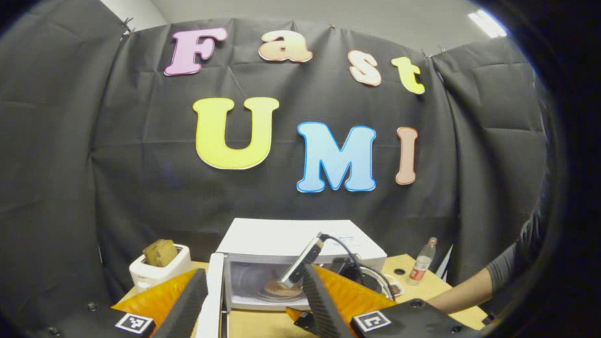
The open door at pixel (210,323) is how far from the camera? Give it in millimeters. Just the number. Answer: 206
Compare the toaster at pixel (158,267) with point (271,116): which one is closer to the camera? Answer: toaster at pixel (158,267)
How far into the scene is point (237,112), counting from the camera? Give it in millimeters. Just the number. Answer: 815
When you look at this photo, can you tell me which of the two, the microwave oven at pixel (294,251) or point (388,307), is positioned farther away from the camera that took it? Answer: microwave oven at pixel (294,251)
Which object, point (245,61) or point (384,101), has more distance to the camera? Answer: point (384,101)
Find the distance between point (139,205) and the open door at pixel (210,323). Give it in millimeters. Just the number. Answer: 711
